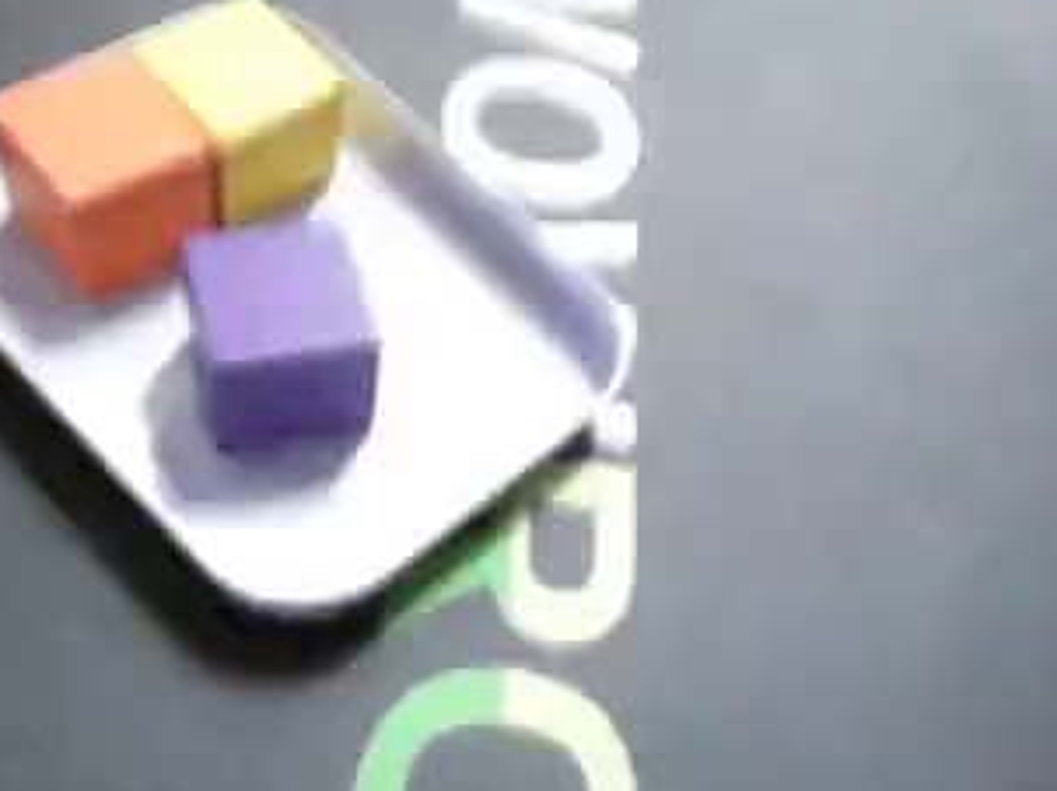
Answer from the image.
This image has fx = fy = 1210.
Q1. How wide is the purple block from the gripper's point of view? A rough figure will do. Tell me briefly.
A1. Probably around 2 cm.

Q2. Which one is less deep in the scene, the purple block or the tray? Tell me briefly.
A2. The nearer one is the purple block.

